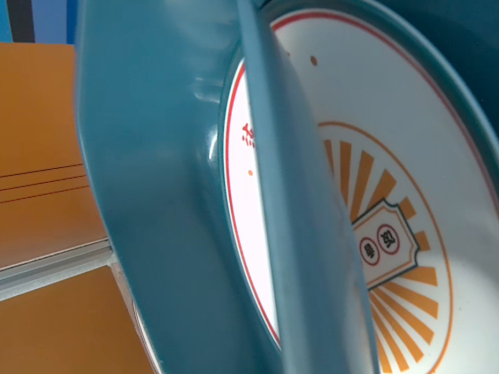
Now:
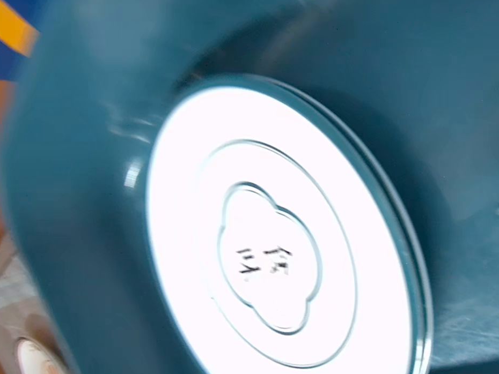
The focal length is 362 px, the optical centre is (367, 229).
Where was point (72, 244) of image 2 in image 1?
[157, 218]
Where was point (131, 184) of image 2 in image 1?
[212, 156]
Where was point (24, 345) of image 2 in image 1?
hidden
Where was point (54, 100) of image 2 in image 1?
[125, 57]
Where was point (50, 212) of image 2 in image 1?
[135, 184]
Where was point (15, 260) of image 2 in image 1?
hidden
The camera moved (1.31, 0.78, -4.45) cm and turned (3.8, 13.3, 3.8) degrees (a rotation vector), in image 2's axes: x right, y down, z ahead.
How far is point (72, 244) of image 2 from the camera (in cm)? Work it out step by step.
In image 1: (157, 218)
Lens distortion: small
Without the rotation = (157, 218) rotated by (-3.8, -13.3, -3.8) degrees = (25, 262)
Shift in x = 25 − 72 = -47 px
Pixels from centre = 25 − 367 = -342 px
Depth = (focal length × move right − pixels from centre × move ahead) ÷ shift = (362 × 1.31 − (-342) × (-4.45)) ÷ (-47) = (474.22 − 1521.9) ÷ (-47) = -1047.68 ÷ (-47) = 22.3 cm
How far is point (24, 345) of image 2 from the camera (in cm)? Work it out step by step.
In image 1: hidden, so can't triangulate
Depth by eye ≈ 45.8 cm
